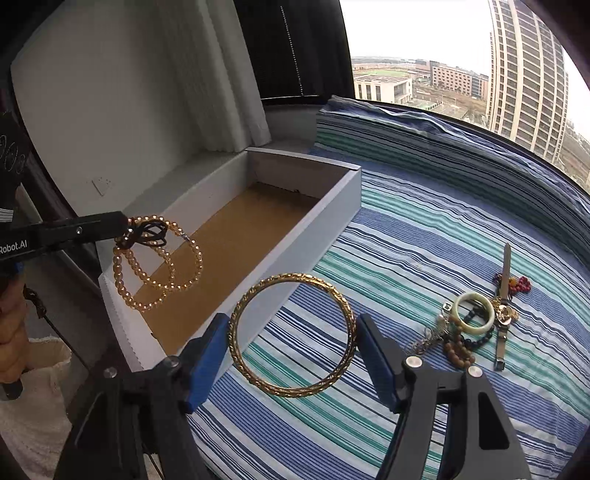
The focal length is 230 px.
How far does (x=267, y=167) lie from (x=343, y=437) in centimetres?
55.2

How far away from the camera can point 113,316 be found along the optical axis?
0.867ft

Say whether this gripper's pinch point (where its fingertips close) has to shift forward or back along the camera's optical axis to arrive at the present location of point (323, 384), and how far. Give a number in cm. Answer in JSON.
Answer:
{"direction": "back", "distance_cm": 2.8}

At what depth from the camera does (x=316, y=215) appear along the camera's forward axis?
31.7cm

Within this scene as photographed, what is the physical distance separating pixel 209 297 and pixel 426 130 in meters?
0.614

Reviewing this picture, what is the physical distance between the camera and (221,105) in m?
0.636

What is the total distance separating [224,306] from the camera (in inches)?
9.76

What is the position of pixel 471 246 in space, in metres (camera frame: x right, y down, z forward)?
(0.343, -0.017, 0.333)

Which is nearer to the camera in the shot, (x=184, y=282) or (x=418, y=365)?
(x=418, y=365)

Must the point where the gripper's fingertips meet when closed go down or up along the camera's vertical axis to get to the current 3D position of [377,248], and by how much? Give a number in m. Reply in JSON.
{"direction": "up", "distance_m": 0.048}

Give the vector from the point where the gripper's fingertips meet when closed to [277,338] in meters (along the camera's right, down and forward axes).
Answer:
(-0.023, 0.084, 0.182)

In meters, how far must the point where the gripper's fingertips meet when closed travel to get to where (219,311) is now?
0.147

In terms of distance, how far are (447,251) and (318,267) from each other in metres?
0.241

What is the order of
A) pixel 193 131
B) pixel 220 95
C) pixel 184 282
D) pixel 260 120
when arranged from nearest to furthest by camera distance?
1. pixel 184 282
2. pixel 220 95
3. pixel 260 120
4. pixel 193 131

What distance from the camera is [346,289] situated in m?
0.340

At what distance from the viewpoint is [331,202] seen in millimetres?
335

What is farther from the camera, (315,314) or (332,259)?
(332,259)

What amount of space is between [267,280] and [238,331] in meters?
0.190

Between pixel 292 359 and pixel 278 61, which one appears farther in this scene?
pixel 278 61

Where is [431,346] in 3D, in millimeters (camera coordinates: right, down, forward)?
(194, 127, 252)

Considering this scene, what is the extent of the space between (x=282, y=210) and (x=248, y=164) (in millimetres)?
173

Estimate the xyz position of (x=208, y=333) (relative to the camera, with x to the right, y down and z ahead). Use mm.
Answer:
(-37, 35, 91)

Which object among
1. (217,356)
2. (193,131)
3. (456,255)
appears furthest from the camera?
(193,131)

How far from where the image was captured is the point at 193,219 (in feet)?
1.601

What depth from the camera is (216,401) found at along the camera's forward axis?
259 mm

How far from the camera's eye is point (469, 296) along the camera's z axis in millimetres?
271

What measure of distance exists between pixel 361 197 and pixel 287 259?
229mm
